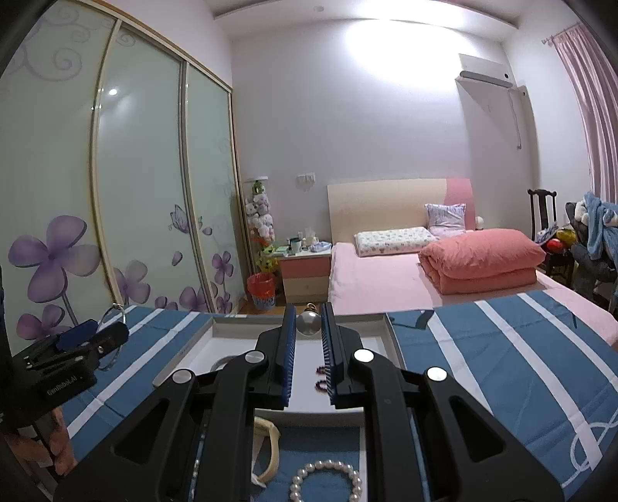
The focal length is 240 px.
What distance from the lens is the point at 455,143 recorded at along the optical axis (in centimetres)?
192.7

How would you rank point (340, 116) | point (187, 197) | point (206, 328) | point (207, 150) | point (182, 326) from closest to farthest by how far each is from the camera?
point (206, 328) → point (182, 326) → point (187, 197) → point (207, 150) → point (340, 116)

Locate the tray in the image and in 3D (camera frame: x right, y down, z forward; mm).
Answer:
(185, 359), at (-201, 178, 323)

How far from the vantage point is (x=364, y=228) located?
2200mm

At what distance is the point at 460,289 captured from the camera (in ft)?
3.358

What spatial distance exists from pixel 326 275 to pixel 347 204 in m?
0.686

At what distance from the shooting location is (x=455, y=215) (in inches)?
75.75

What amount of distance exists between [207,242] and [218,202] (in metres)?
0.405

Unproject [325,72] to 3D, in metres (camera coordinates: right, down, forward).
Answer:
(0.171, -1.829, 1.944)

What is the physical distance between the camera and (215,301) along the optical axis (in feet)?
5.761

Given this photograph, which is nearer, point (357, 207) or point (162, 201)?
point (162, 201)

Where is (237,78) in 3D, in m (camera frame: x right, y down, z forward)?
(-0.796, -1.923, 2.061)

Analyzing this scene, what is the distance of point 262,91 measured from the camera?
207.8 cm

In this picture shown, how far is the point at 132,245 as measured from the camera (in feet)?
3.309

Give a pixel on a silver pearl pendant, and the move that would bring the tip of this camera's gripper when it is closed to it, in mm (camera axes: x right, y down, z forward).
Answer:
[308, 323], offset (-1, 2, -8)

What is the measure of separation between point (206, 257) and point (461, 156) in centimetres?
256.9

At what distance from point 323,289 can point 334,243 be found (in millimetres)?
468

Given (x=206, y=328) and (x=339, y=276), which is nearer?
(x=206, y=328)

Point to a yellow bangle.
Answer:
(270, 452)

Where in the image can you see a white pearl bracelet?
(326, 480)

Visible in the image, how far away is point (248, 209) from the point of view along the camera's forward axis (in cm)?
218.4
